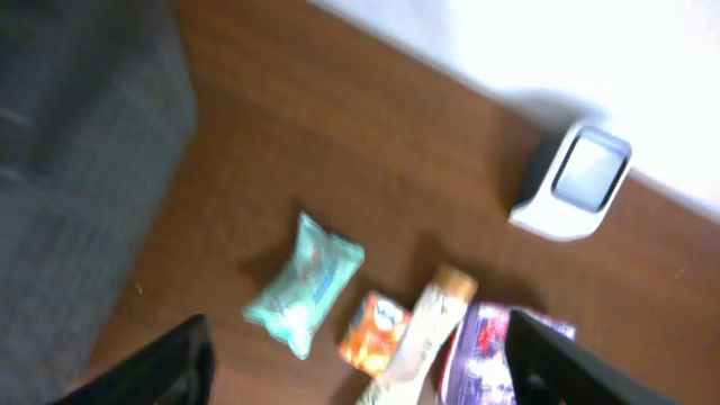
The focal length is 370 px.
Determine whether the silvery blue packet at [290, 307] lies to the left or right of the gripper fingers in image coordinates.
A: right B: left
Answer: B
Should the gripper move right or left so that it ends up farther from the orange packet at [380, 320]?
A: right B: left
Answer: B
